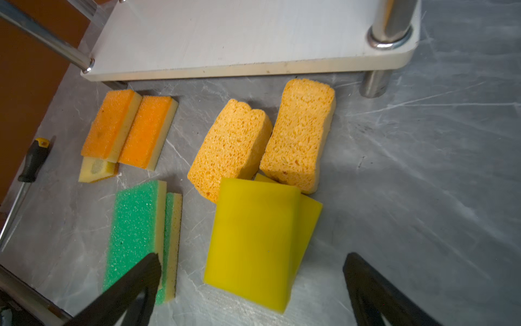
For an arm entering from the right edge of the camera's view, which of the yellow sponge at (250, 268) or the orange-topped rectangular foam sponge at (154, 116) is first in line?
The yellow sponge
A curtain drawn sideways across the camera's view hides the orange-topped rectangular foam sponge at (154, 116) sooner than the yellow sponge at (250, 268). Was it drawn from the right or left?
Left
